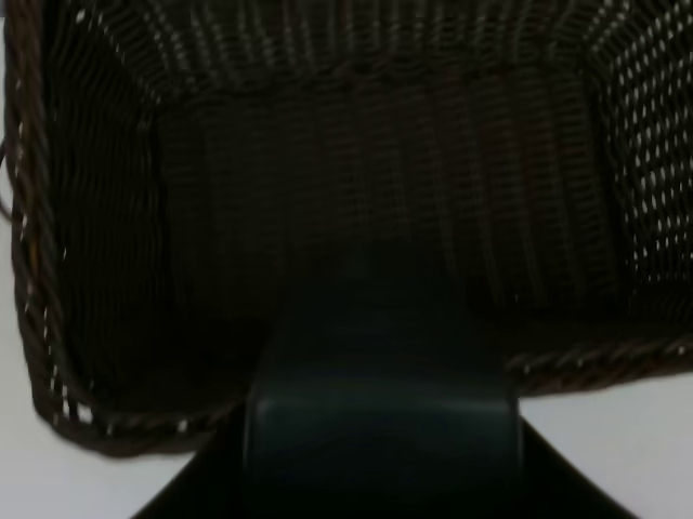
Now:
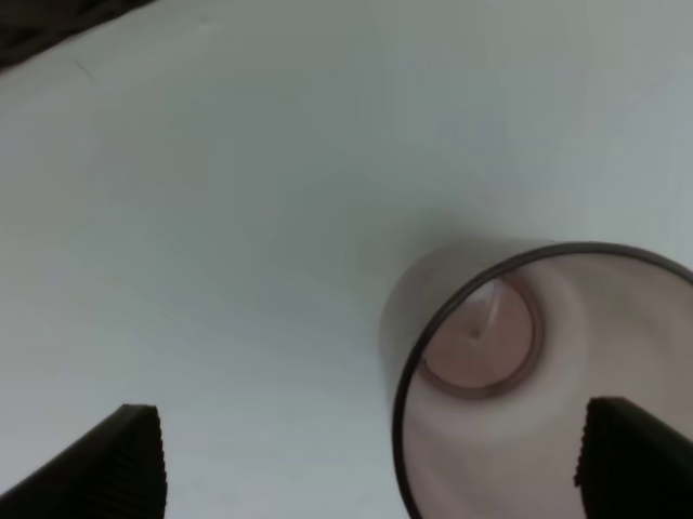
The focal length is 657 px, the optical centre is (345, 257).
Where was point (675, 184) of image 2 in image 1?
out of view
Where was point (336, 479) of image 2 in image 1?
out of view
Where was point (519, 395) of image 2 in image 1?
out of view
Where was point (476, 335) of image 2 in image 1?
out of view
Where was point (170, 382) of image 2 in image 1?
out of view
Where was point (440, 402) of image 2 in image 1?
out of view
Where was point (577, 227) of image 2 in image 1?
out of view
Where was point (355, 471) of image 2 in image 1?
out of view
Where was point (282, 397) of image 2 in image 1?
out of view
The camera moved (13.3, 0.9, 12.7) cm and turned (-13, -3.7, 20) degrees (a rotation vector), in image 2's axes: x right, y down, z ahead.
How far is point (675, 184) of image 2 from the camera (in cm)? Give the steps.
Match in image 1: out of view, so can't triangulate
Depth by eye ≈ 22.9 cm
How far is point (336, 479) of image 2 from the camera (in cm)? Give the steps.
Match in image 1: out of view, so can't triangulate
Depth by eye ≈ 23.5 cm
